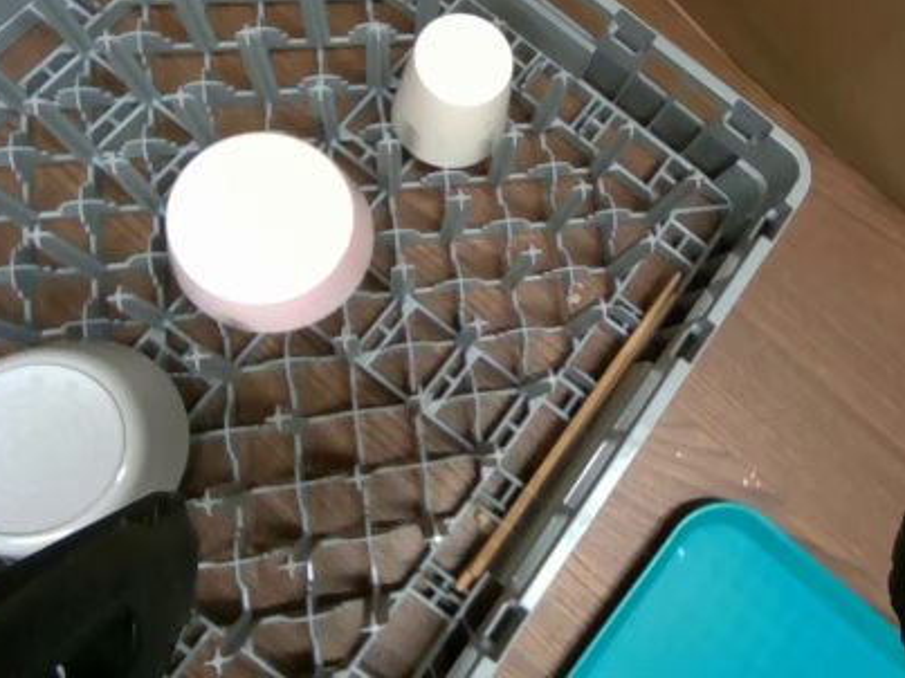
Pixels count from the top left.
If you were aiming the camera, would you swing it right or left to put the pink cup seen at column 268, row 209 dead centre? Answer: Left.
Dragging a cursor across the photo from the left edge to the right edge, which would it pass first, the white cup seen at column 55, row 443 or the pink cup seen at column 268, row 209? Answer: The white cup.
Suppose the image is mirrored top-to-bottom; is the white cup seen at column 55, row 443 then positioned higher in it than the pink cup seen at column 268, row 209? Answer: Yes.
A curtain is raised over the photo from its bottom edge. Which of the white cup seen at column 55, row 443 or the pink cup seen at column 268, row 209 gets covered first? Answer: The white cup.
